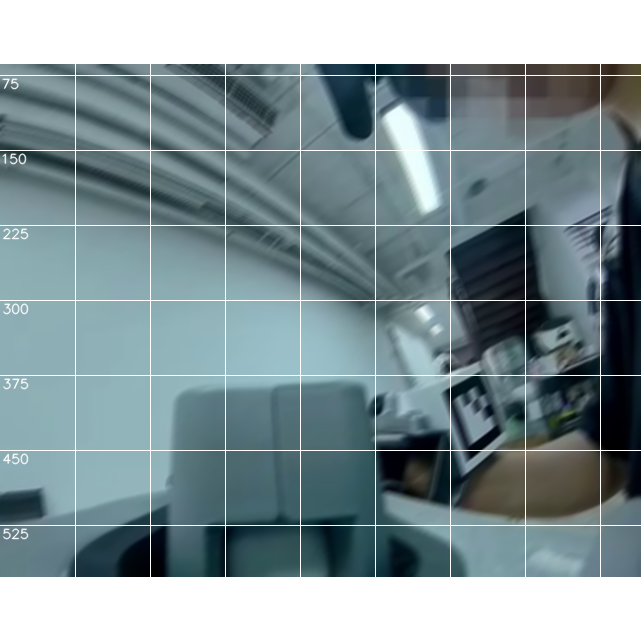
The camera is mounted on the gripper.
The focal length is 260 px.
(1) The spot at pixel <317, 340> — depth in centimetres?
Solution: 227
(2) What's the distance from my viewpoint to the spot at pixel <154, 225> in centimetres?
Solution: 132
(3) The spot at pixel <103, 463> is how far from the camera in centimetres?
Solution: 60
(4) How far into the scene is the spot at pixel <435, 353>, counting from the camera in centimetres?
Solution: 556
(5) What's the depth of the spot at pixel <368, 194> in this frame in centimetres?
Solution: 237
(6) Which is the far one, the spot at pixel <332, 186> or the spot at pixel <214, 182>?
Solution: spot at pixel <332, 186>
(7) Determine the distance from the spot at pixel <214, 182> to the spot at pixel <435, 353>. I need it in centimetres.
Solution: 544
